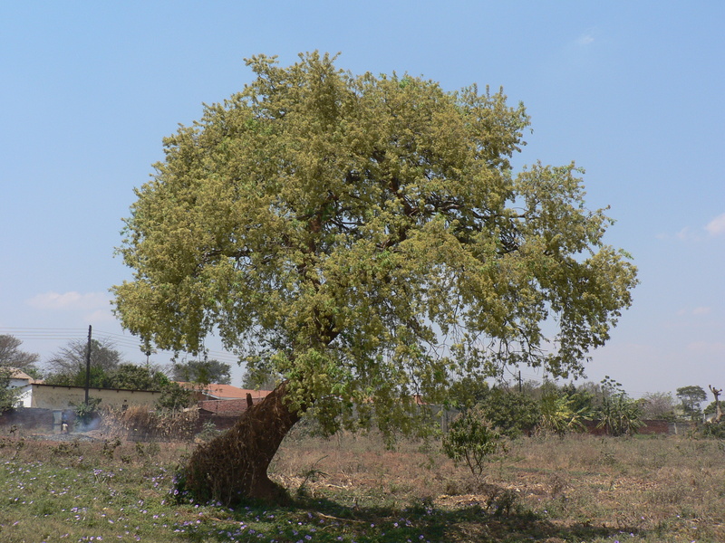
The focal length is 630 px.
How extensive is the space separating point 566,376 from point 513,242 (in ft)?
10.8

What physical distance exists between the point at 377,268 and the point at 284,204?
10.8 feet

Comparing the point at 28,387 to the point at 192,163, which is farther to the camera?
the point at 28,387

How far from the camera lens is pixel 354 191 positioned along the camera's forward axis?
14.1m

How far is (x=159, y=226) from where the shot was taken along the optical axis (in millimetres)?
14625

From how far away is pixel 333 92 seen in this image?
562 inches

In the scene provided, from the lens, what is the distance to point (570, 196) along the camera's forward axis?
13.8 m

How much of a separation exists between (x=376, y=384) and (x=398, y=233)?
3.62 metres

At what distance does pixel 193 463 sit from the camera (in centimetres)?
1496

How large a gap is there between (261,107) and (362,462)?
12.7m

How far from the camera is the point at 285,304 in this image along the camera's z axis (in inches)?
475

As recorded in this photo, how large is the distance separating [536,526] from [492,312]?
212 inches

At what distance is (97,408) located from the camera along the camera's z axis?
41438 millimetres

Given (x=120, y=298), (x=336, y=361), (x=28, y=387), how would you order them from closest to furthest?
1. (x=336, y=361)
2. (x=120, y=298)
3. (x=28, y=387)

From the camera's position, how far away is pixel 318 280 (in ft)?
39.6

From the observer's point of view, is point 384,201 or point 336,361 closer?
point 336,361

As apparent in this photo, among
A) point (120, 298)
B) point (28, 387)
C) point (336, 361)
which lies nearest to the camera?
point (336, 361)

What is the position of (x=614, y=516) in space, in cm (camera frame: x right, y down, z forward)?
(567, 551, 1409)

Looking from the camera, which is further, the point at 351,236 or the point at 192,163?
the point at 192,163

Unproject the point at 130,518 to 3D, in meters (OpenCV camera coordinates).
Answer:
(-4.64, 4.95, 12.56)

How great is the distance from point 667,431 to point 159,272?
44441 mm

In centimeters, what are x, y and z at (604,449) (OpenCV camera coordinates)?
(999, 734, 2586)

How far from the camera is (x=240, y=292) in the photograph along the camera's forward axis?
40.9ft
